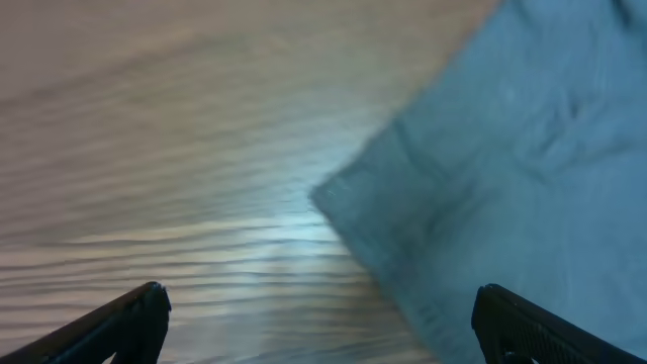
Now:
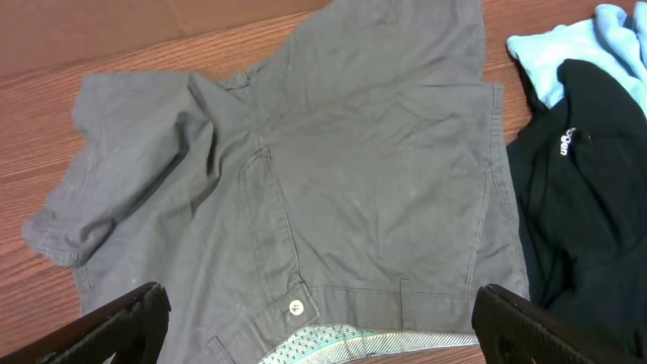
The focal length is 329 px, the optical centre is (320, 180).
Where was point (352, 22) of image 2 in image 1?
out of view
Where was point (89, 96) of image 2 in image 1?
out of view
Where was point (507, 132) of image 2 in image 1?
out of view
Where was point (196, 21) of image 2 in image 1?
out of view
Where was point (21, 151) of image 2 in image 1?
out of view
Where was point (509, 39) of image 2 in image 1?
out of view
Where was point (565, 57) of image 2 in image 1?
out of view
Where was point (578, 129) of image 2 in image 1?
out of view
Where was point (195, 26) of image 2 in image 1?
out of view
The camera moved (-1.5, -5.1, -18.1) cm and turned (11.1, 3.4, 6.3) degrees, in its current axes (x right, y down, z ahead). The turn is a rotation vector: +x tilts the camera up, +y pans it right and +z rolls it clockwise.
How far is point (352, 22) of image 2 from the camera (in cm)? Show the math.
Same point in image 1: out of view, so can't triangulate
Estimated depth ~ 47.7 cm
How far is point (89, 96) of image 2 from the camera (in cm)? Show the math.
Same point in image 1: out of view, so can't triangulate
Estimated depth ~ 45.1 cm
